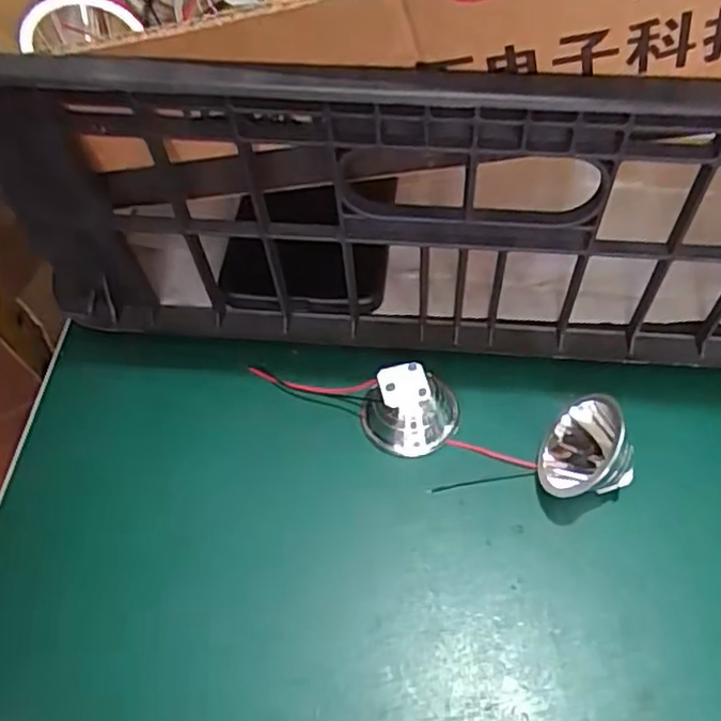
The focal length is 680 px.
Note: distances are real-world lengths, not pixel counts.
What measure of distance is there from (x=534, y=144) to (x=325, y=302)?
0.415 ft

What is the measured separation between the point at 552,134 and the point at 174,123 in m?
0.131

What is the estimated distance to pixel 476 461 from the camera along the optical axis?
0.951 feet

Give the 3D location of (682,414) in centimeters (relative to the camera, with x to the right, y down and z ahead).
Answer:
(14.6, 2.6, 29.7)

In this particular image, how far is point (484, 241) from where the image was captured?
0.894 ft

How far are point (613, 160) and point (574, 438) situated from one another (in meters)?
0.109

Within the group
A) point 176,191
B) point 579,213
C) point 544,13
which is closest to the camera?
point 544,13

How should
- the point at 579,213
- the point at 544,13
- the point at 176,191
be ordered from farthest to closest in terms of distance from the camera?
1. the point at 176,191
2. the point at 579,213
3. the point at 544,13

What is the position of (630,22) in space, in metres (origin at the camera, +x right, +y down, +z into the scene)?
(0.078, -0.094, 0.201)

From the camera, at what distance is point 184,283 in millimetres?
374

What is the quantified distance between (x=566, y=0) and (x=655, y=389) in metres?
0.173

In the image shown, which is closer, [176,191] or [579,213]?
[579,213]

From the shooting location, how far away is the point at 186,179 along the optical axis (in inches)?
11.17

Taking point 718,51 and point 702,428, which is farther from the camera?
point 702,428

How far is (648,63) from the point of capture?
212 millimetres

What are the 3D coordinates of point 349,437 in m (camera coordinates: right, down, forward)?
(-0.004, 0.036, 0.301)

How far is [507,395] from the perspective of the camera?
313mm

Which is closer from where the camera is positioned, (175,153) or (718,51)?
(718,51)

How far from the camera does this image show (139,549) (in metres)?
0.281

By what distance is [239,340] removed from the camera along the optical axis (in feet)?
1.097

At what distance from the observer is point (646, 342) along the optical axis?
31.0cm

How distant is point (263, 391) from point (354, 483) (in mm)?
63

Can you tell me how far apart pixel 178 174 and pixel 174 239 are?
0.077 m
